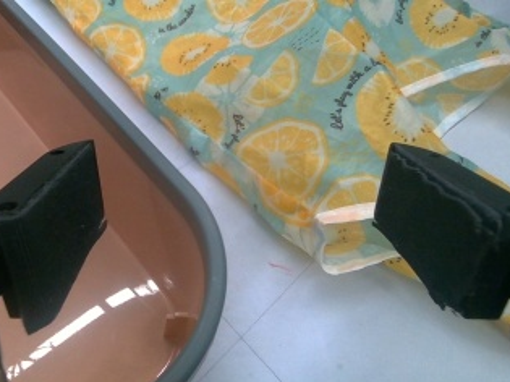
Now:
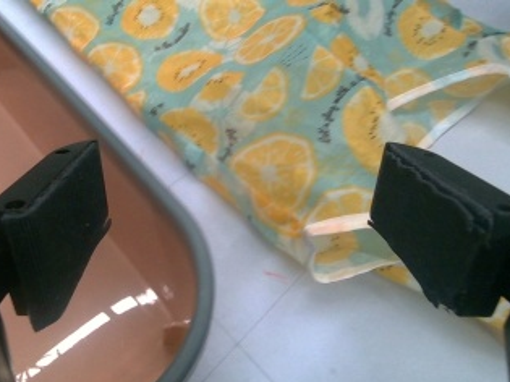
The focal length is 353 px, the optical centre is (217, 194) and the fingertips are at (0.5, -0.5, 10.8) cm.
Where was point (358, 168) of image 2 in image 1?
[371, 155]
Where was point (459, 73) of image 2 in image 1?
[471, 63]
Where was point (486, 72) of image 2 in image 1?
[499, 62]
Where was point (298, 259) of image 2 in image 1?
[306, 250]
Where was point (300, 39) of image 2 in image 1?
[311, 22]
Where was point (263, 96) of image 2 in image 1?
[272, 80]
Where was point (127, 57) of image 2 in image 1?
[129, 39]
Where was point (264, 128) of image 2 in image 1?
[273, 114]
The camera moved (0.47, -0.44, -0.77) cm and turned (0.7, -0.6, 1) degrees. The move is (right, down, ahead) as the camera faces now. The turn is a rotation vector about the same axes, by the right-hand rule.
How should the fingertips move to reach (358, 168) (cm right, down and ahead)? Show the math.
In image 1: (371, 155)
Lens distortion: small
With the camera's turn undone = (371, 155) rotated by (-0.7, 0.6, -1) degrees = (375, 156)
Shift in x = 375 − 358 = 17 px
Pixels from centre = 375 − 217 = 158 px
Depth = (focal length × move right − pixels from centre × move ahead) ÷ shift = (353 × 0.47 − 158 × (-0.77)) ÷ 17 = (165.91 − (-121.66)) ÷ 17 = 287.57 ÷ 17 = 16.9 cm
Right of the camera = (x − centre x) × depth ÷ focal length = (358 − 217) × 16.9 ÷ 353 = 6.8 cm
Down from the camera = (y − centre y) × depth ÷ focal length = (168 − 194) × 16.9 ÷ 353 = -1.2 cm
Offset = (right, down, depth) − fingertips = (6.8, -1.2, 16.9) − (0.5, -0.5, 10.8) = (6.3, -0.7, 6.1) cm
Between the fingers? no
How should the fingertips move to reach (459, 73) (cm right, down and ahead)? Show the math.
In image 1: (471, 63)
Lens distortion: small, but the shift is too small to rely on once the turn is undone
Depth by eye ≈ 25.4 cm
Right of the camera ≈ 17.6 cm
Down from the camera ≈ -8.8 cm
Offset = (right, down, depth) − fingertips = (17.6, -8.8, 25.4) − (0.5, -0.5, 10.8) = (17.1, -8.3, 14.6) cm
Between the fingers? no
